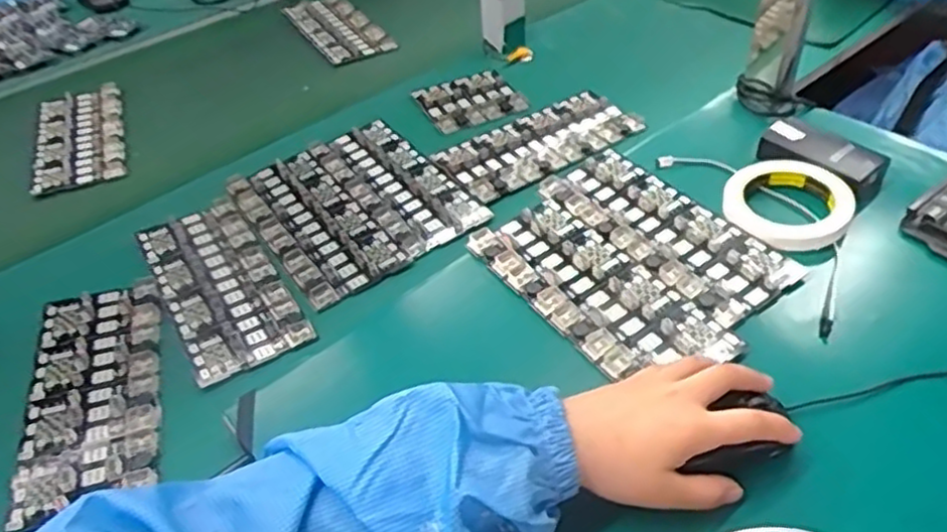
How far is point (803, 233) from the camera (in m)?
0.63
